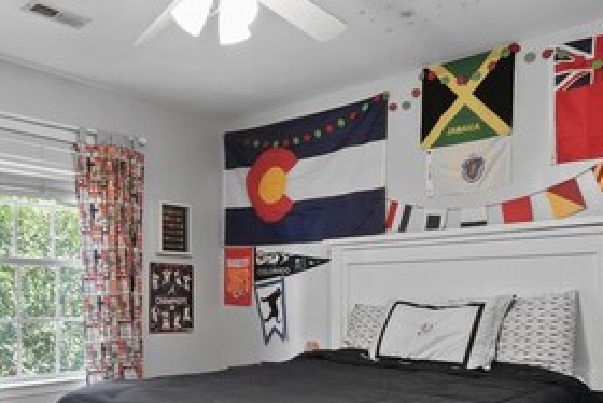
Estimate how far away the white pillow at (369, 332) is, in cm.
373.7
